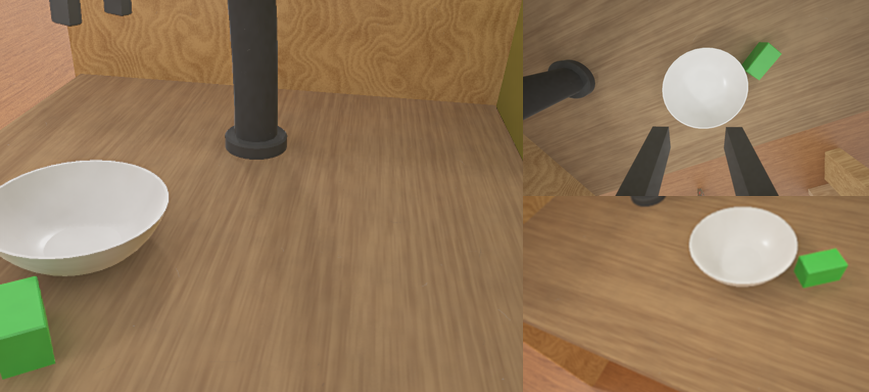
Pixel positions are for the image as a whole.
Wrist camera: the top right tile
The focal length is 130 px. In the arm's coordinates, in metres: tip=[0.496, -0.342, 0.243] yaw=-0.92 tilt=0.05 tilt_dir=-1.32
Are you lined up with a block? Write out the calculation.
Block: at (761, 59)
Going straight down, the gripper lands at: (692, 73)
Gap right in the image ≈ 0.143 m
Gap up in the image ≈ 0.036 m
Image right, in the arm's axes = (cos(yaw), sin(yaw)) = (cos(-0.92), sin(-0.92)) = (0.606, -0.796)
Image up, in the arm's axes = (-sin(yaw), cos(yaw)) = (0.796, 0.606)
Move = gap right × image right + gap up × image up = 0.143 × (0.606, -0.796) + 0.036 × (0.796, 0.606) = (0.115, -0.092) m
Target = tip + move = (0.496, -0.342) + (0.115, -0.092) = (0.611, -0.434) m
Length of the move = √(0.115² + (-0.092)²) = 0.147 m
Lined up (within 0.02 m)? 0.147 ≥ 0.02, so no
